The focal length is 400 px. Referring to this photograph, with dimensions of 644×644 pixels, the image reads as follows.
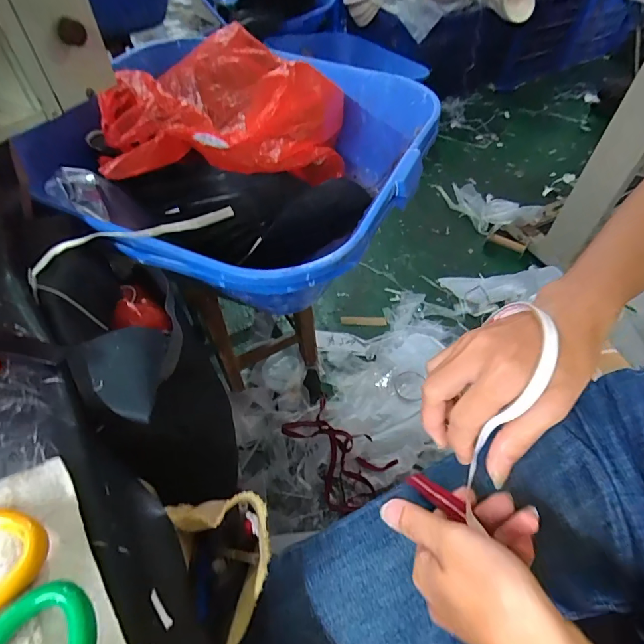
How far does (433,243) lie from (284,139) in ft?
2.976

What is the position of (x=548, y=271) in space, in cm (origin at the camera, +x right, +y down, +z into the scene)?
(61.9, -13.7, 109.6)

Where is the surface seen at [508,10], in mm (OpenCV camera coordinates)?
(759, -1267, 1631)

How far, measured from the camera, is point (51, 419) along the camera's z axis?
235 millimetres

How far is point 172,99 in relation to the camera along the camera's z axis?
55.9cm

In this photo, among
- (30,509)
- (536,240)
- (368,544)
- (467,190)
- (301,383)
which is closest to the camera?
(30,509)

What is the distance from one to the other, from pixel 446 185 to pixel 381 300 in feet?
2.064

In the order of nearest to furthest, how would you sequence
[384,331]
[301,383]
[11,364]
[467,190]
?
1. [11,364]
2. [301,383]
3. [384,331]
4. [467,190]

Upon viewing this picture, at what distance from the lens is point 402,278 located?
4.191 ft

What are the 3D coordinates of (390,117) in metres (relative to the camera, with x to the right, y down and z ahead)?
(0.119, -0.353, 0.693)

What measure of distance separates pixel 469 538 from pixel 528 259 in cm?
124.5

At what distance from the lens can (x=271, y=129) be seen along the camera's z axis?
52.7cm

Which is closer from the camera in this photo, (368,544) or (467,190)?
(368,544)

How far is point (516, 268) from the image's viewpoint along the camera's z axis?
126.9 centimetres

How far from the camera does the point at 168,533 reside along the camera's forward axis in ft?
0.812

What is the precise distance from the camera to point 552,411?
0.780 ft

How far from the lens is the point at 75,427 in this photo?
23.9 cm

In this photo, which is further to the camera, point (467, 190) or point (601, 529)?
point (467, 190)

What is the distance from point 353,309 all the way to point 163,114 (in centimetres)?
73.9

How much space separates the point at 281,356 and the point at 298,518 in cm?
37.4

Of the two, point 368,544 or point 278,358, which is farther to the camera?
point 278,358

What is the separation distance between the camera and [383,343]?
3.499 feet

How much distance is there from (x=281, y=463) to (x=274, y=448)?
0.117 feet
